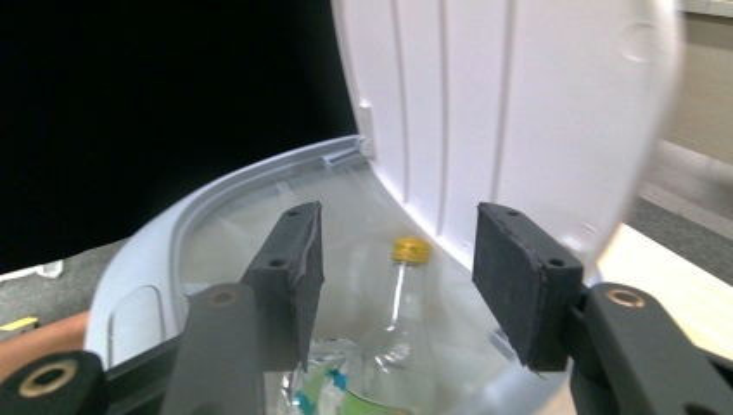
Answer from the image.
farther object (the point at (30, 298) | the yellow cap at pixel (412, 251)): The point at (30, 298).
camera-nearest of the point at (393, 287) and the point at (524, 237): The point at (524, 237).
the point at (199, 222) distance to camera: 21.3 centimetres.
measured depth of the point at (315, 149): 25.0 centimetres.
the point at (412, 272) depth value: 28.6 centimetres.
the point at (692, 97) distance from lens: 128.9 centimetres.
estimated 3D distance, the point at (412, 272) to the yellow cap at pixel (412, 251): 1.7 centimetres.
